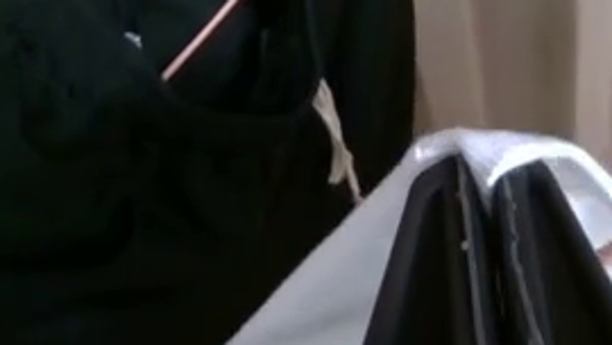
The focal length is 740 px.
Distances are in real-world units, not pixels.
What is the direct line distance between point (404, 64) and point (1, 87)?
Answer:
Best guess: 455 mm.
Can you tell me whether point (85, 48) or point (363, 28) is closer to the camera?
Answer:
Point (85, 48) is in front.
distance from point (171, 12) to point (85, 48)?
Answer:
Approximately 84 mm.
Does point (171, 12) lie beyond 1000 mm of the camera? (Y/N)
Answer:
N.
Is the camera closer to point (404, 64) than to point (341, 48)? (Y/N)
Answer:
N.
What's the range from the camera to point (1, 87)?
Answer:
Roughly 378 mm from the viewpoint.
